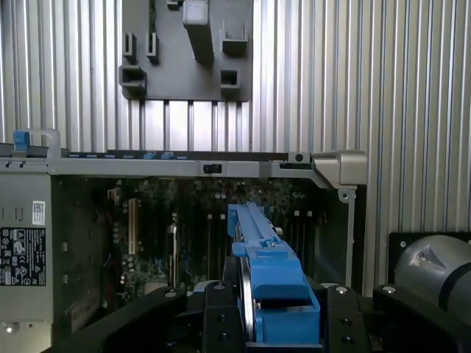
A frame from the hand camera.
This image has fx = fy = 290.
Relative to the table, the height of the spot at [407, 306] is 0.39 m.
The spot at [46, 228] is 0.17 m above the table.
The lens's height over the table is 0.49 m.
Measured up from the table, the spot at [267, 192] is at 0.02 m.
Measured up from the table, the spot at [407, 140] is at 0.00 m.
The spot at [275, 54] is 0.00 m above the table.
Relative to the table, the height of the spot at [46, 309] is 0.17 m.
